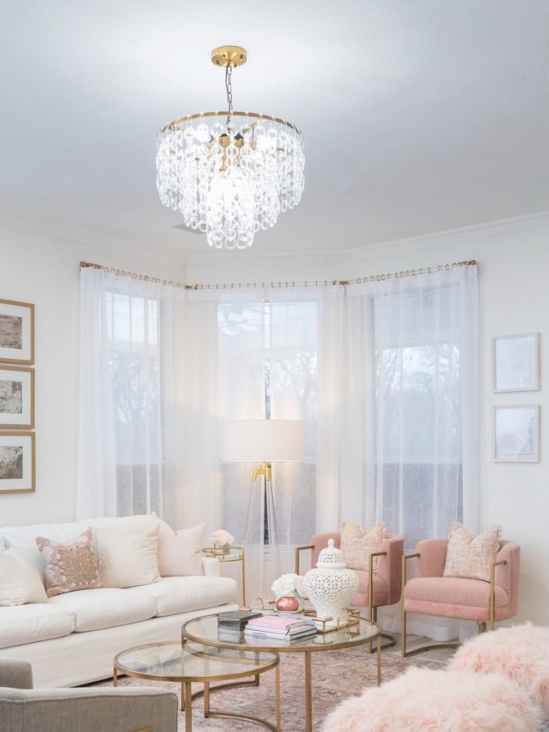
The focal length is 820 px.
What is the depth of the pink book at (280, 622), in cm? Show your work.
Edges: (249, 620), (305, 621)
True span ≈ 26.0 cm
Apparent span = √((305 − 249)² + (621 − 620)²) = 56 px
Depth = focal length × true span ÷ apparent span = 820 × 26.0 ÷ 56 = 380.7 cm
